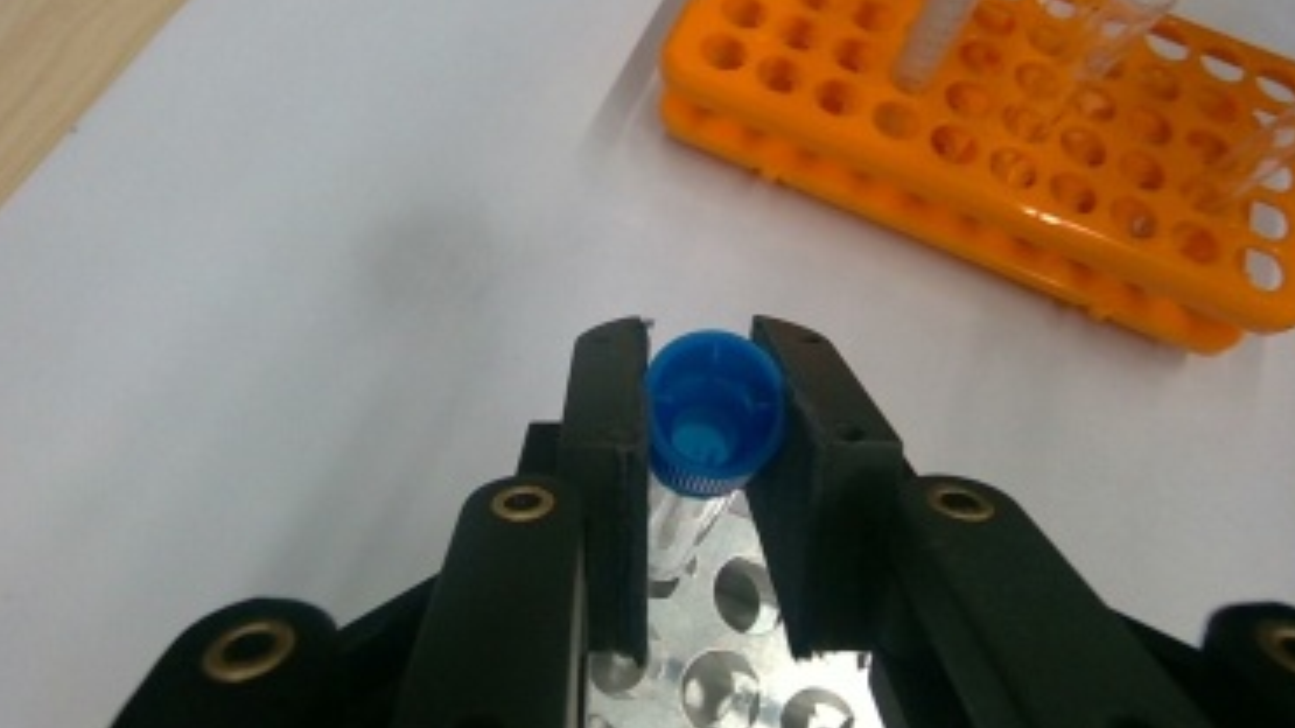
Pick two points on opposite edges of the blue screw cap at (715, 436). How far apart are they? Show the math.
Real size ≈ 1.9 cm
Opposite edges: (715, 330), (715, 495)
Apparent size = 495 − 330 = 165 px
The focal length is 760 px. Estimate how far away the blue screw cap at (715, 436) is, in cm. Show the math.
Distance from the camera = focal length × real size ÷ apparent size = 760 × 1.9 ÷ 165 = 8.8 cm
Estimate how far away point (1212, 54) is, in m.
0.304
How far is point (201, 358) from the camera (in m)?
0.269
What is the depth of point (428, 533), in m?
0.252
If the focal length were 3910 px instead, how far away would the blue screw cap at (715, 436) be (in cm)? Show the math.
Distance from the camera = focal length × real size ÷ apparent size = 3910 × 1.9 ÷ 165 = 45.0 cm
